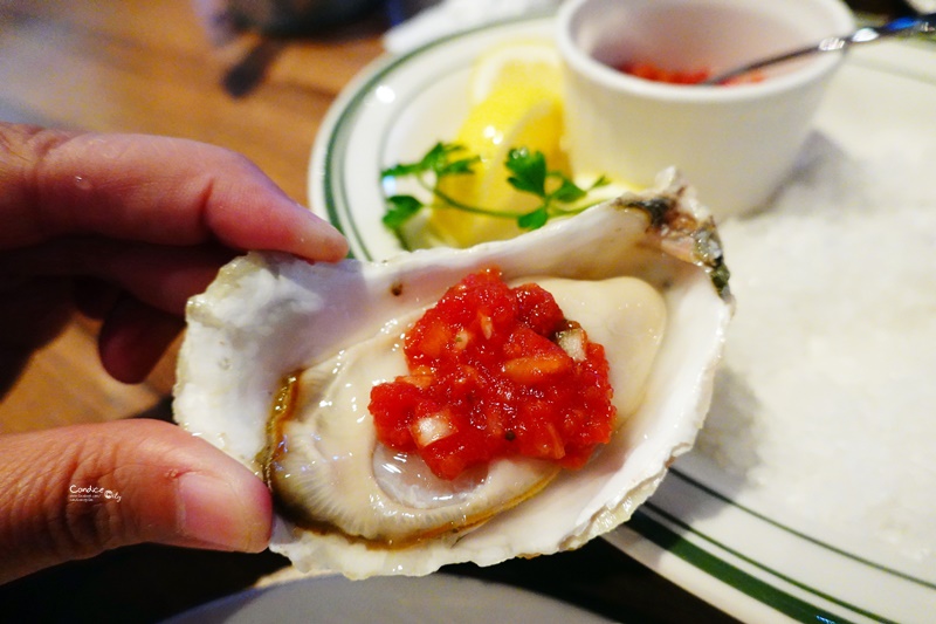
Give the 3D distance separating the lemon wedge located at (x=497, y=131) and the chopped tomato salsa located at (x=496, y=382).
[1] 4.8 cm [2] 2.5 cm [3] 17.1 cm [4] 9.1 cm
[4]
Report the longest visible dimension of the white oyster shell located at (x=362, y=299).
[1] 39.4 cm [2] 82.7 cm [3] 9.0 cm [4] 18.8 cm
[3]
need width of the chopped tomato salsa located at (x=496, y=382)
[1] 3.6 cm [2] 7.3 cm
[1]
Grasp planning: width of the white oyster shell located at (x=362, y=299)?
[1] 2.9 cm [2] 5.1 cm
[2]
